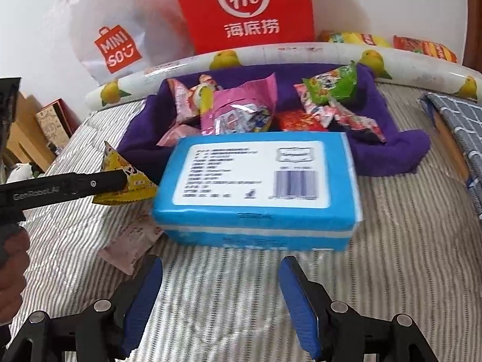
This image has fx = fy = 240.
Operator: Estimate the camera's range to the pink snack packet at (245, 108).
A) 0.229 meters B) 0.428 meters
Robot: A
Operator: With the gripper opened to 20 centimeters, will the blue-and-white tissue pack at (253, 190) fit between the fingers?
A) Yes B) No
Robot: A
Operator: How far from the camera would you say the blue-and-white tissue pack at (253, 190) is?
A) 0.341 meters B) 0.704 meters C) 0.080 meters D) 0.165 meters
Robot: D
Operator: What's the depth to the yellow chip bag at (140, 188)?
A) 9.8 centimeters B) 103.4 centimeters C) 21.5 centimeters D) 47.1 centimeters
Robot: C
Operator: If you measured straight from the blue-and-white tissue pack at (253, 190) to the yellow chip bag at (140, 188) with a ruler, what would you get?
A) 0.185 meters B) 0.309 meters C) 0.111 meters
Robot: C
